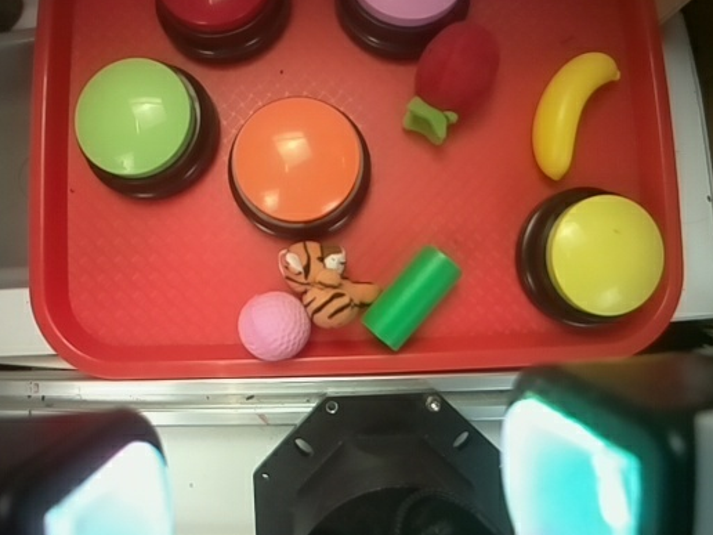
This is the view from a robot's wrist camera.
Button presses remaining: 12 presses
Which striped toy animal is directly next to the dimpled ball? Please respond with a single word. Tiger
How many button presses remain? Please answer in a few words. 12 presses remain.
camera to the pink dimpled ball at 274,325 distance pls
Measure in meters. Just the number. 0.25
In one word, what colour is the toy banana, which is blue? Yellow
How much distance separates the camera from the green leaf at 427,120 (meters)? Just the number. 0.27
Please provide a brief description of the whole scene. A tray holds several round push buttons with differently coloured tops, together with a number of small toys and objects. Dark gripper parts are visible at the lower edge of the view, and pale surfaces and metal rails lie around the tray.
